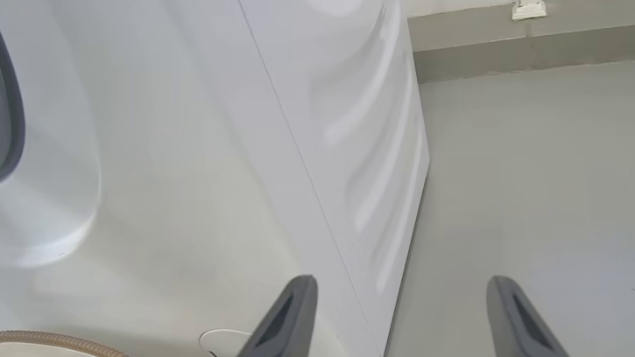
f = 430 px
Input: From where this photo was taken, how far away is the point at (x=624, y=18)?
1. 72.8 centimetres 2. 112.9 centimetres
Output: 1. 72.8 centimetres
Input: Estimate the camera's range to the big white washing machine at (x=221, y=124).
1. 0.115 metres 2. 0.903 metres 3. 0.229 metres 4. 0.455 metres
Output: 3. 0.229 metres
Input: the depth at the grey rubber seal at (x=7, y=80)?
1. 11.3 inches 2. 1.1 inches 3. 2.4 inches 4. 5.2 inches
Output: 1. 11.3 inches
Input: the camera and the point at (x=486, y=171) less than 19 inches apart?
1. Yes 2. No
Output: 2. No
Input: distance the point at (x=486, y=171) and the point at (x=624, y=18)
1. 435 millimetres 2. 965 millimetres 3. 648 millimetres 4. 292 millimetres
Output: 1. 435 millimetres
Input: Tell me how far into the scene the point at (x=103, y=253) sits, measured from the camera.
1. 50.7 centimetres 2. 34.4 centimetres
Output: 2. 34.4 centimetres
